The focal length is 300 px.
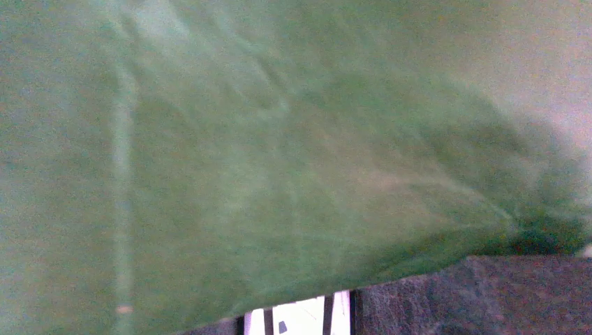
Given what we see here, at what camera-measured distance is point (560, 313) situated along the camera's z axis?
3.1 centimetres

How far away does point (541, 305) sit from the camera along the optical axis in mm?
32

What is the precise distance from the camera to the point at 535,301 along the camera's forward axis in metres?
0.03

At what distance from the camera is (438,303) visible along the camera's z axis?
0.145 feet

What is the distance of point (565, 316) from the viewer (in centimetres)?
3.1

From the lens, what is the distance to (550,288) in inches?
1.29

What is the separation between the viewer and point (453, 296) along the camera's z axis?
0.04 m

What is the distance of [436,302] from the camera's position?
0.04m
